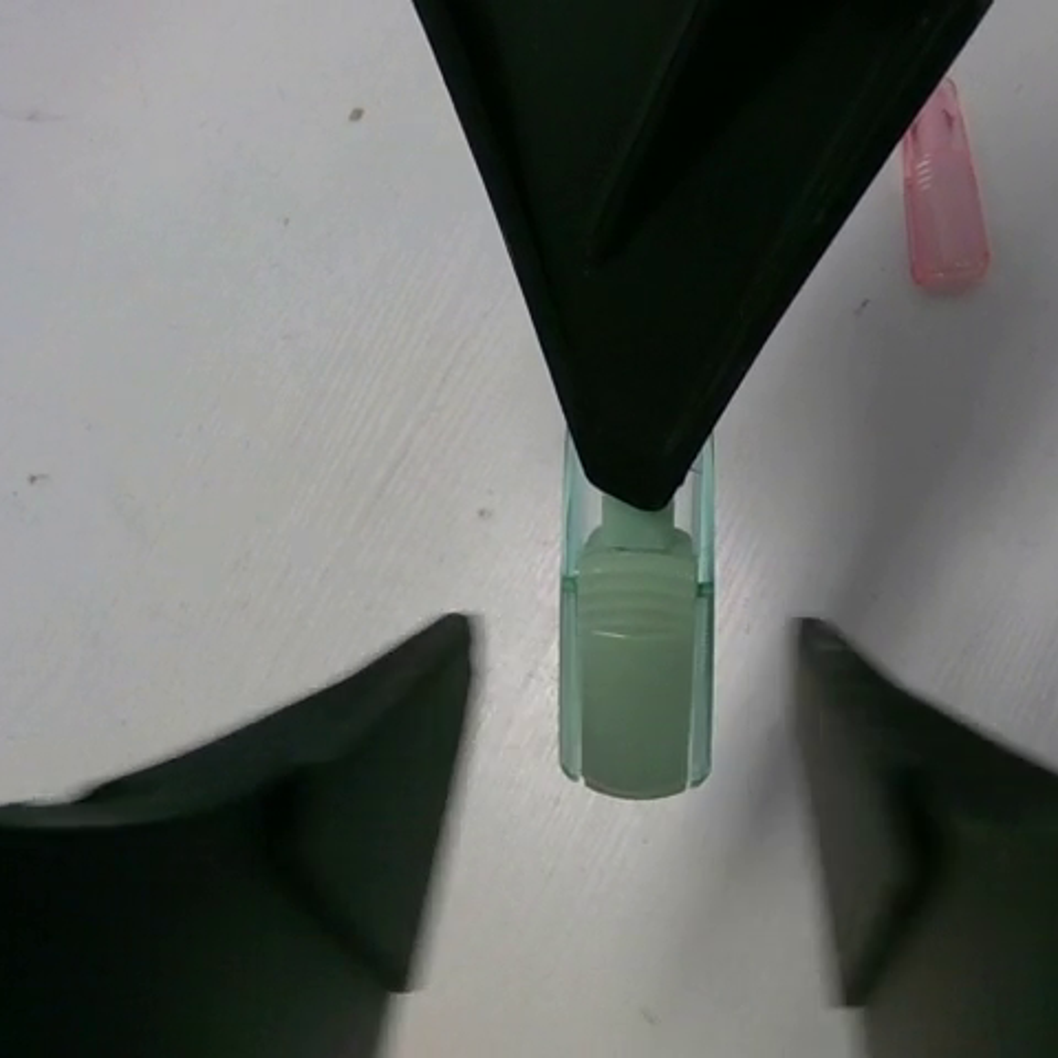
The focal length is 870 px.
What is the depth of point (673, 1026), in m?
0.291
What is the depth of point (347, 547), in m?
0.337
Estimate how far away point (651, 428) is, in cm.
11.7
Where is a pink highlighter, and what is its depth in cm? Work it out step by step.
Location: (951, 254)
Edges: (904, 192), (976, 183)
Apparent span = √((976 - 904)² + (192 - 183)²) = 73 px
Actual span ≈ 2.6 cm
Distance = focal length · actual span / apparent span = 870 · 2.6 / 73 = 31.0 cm
